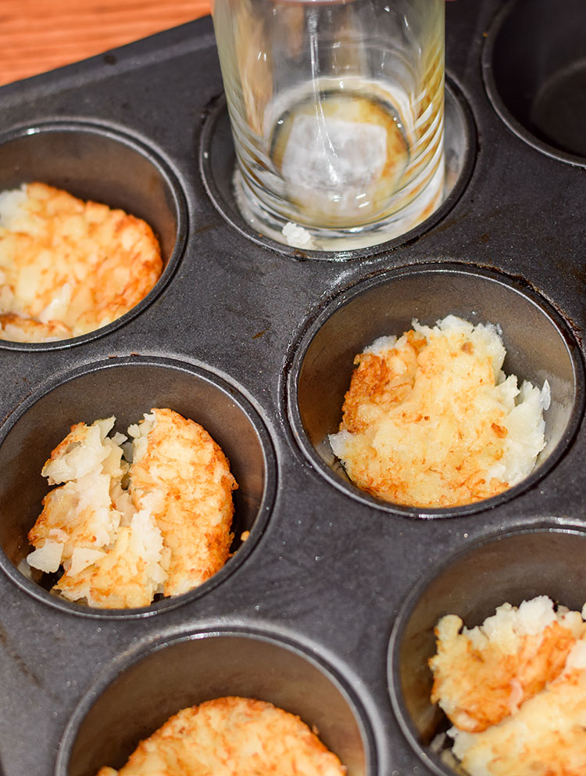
[INFO] the crispy hash brown near [439, 418] grasp width: 0.06 m
[INFO] the glass bottom real-world length: 0.05 m
[INFO] the glass bottom depth estimate: 0.37 m
